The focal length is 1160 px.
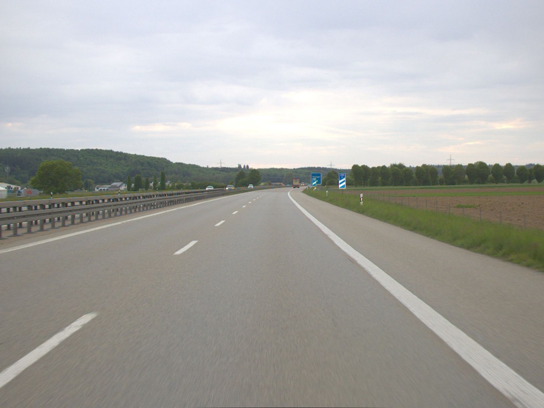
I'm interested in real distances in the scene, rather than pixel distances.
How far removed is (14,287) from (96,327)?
191 inches

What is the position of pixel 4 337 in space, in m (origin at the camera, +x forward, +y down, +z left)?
(11.54, 1.31, 2.64)

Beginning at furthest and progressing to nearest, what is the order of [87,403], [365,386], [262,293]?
[262,293] → [365,386] → [87,403]

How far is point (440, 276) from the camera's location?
766 inches

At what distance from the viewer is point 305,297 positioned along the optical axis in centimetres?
1559

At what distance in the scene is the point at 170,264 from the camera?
71.5 feet

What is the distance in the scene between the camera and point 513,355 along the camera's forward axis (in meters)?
10.5

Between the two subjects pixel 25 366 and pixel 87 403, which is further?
pixel 25 366

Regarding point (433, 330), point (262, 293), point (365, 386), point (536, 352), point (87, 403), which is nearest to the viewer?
point (87, 403)

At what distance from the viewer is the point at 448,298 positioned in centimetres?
1575

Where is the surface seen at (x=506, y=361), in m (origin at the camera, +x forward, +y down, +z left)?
(10.20, 1.37, -2.06)

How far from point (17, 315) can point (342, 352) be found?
443cm

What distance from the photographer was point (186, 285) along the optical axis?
17417 mm

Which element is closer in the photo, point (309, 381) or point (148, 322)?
point (309, 381)

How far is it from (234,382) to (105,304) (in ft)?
19.4

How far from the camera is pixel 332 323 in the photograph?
12831 mm

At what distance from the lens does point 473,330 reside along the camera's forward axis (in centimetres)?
1225

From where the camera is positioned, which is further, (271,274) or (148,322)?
(271,274)

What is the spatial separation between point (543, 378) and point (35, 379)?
159 inches

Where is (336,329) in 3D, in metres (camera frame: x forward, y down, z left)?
(12.21, 1.31, -0.68)

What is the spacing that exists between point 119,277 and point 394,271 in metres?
4.92

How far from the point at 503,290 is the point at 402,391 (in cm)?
886

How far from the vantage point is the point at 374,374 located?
31.0 feet
